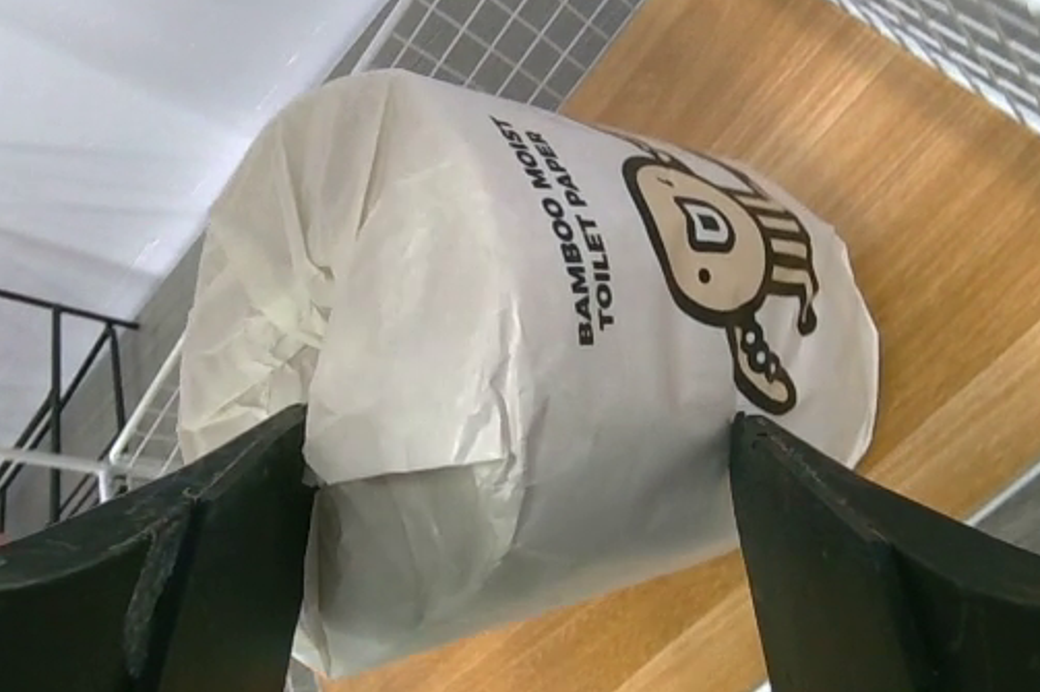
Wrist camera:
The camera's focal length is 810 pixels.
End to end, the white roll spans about 14.6 cm.
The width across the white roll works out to 9.1 cm.
